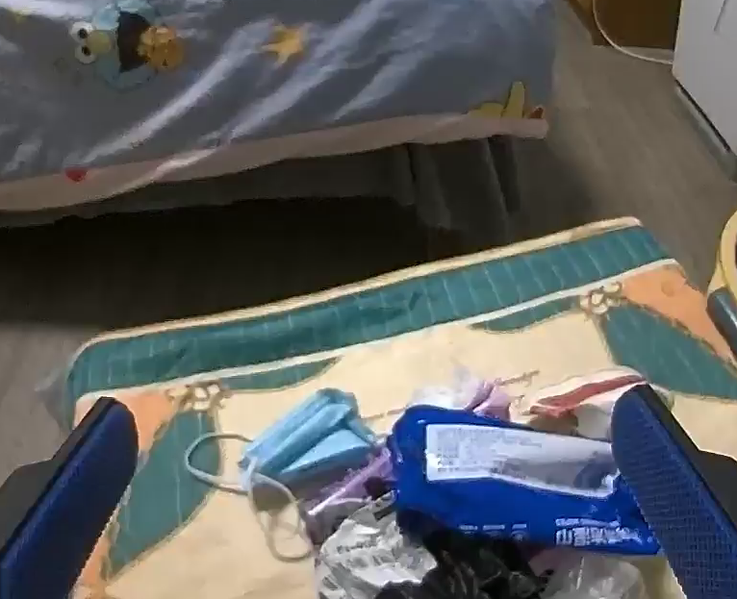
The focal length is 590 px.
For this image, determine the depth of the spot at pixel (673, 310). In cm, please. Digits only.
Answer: 44.2
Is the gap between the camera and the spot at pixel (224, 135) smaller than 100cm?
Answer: yes
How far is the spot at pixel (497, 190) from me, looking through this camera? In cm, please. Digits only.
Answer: 71.7
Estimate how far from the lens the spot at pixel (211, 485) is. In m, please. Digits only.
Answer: 0.377
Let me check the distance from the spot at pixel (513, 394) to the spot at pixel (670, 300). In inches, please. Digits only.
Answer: 6.5
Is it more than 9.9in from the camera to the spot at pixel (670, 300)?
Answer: yes
